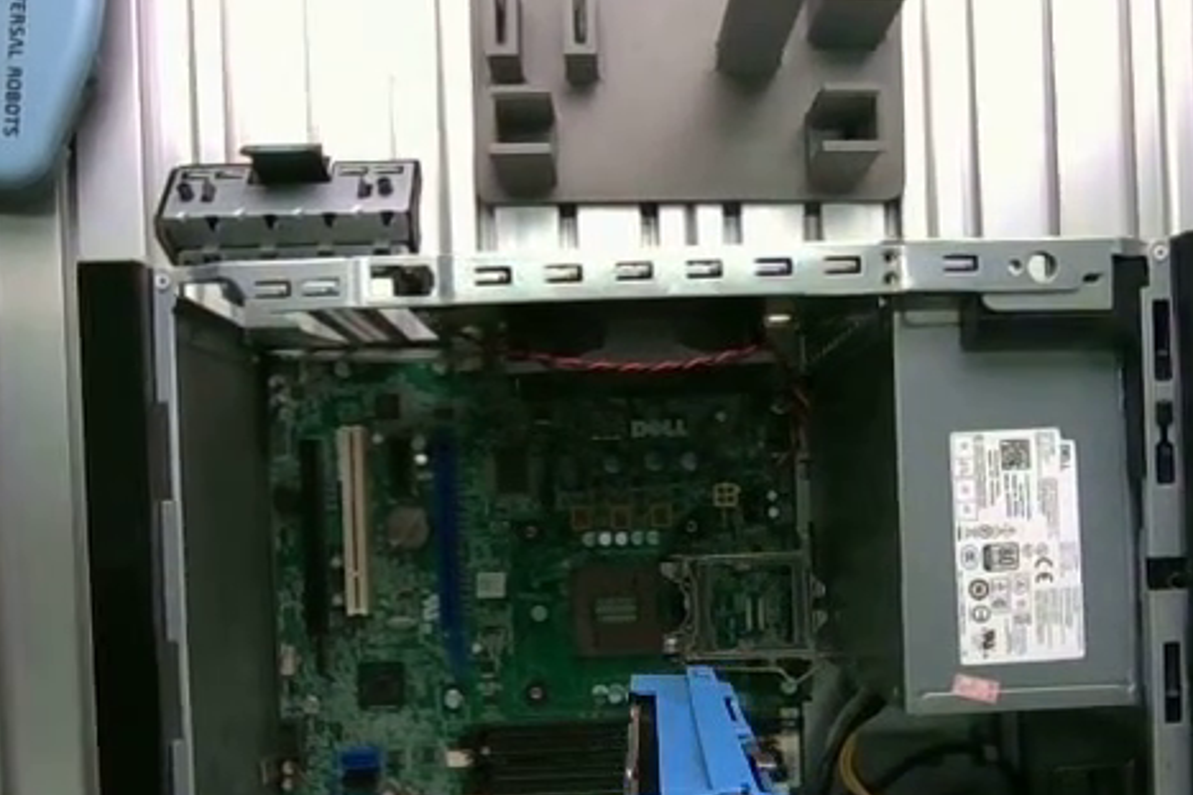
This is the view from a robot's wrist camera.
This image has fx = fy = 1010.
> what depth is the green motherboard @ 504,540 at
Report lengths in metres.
I'd estimate 0.470 m.
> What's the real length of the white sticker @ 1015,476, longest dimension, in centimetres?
Somewhere around 7.8 cm.
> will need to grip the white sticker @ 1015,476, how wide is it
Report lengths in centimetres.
About 4.1 cm, judging by the image.
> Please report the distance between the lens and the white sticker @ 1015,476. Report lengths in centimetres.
33.6 cm or so.
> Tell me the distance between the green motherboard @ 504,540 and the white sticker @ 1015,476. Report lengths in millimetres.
approx 233 mm
